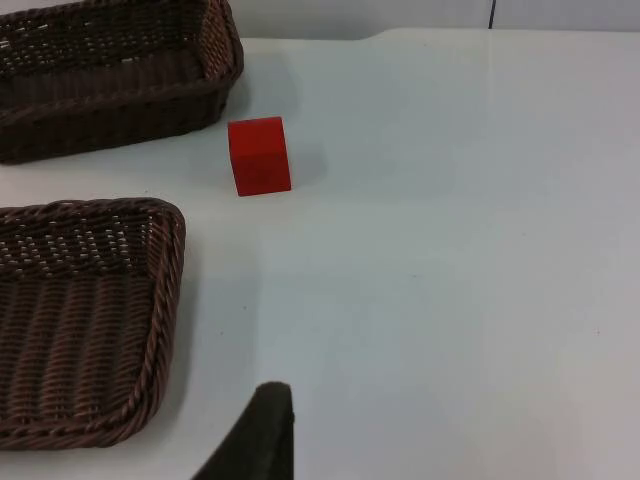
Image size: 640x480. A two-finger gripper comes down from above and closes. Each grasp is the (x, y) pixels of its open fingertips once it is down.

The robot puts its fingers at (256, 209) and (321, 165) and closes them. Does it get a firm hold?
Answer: No

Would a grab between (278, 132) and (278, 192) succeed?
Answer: Yes

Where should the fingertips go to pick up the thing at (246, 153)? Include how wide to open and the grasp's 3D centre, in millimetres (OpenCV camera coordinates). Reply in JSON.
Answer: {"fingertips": [[222, 166], [298, 157]], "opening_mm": 70, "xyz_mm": [-53, -88, 560]}

